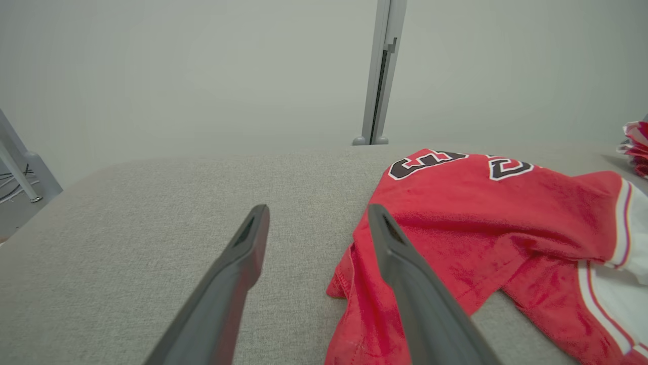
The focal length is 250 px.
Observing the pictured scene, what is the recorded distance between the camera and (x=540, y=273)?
192 millimetres

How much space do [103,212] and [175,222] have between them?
0.340 ft

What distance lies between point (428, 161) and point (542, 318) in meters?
0.158

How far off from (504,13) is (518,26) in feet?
0.189

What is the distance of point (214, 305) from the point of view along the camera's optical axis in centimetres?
6.2

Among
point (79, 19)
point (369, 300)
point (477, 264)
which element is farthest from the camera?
point (79, 19)

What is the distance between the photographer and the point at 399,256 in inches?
3.07

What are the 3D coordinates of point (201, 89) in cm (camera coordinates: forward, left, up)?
(64.1, 32.0, 27.2)

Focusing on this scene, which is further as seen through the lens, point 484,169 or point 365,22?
point 365,22

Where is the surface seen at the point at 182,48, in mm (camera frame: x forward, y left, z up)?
(581, 339, 347)

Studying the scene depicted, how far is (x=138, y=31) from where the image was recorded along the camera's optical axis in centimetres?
54.8

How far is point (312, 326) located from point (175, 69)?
690mm

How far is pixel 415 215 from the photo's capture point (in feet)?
0.676

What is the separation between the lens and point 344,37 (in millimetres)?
606

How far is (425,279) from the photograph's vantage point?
0.069m

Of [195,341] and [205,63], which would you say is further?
[205,63]

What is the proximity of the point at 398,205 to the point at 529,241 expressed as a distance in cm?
10.6

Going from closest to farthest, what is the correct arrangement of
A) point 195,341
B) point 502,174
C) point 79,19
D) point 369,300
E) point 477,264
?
point 195,341 → point 369,300 → point 477,264 → point 502,174 → point 79,19

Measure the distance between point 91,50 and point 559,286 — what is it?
921mm

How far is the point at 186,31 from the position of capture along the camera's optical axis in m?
0.562

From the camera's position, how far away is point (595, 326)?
0.162 metres

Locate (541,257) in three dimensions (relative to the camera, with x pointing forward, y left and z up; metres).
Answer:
(0.197, -0.178, -0.052)

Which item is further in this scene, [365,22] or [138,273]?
[365,22]
